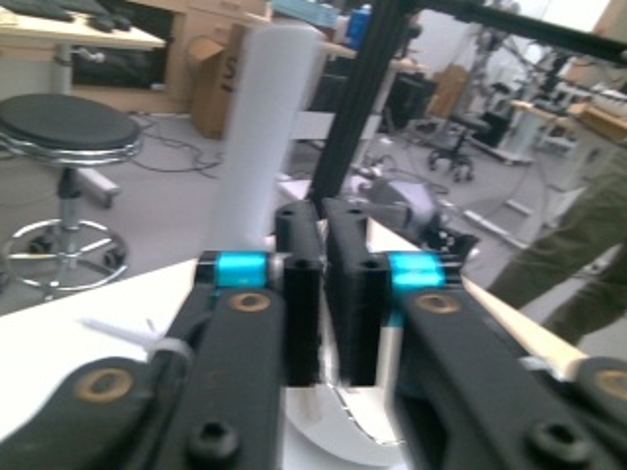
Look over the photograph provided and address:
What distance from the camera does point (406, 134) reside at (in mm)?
3763

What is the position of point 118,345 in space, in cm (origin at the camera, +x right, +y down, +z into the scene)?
(-15.0, 8.5, 31.5)

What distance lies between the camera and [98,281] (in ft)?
3.78

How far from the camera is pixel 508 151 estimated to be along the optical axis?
437.5cm

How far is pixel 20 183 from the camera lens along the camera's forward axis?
1.51m

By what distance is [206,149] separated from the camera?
92.39 inches

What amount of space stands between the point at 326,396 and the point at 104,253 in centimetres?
117.6

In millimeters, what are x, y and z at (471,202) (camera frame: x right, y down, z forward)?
(1069, -221, 2991)

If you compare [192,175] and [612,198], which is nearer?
[612,198]

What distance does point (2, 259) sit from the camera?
1029mm

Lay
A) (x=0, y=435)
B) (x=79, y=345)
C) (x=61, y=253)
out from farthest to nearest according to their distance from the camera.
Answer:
(x=61, y=253), (x=79, y=345), (x=0, y=435)

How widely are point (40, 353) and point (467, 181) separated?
3.48 m

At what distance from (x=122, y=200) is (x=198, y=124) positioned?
108.8 cm

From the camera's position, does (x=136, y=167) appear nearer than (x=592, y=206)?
No

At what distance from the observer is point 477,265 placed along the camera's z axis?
7.240 ft

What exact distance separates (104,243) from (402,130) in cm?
304.9

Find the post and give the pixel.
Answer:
[263, 138]

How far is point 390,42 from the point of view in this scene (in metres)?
1.13
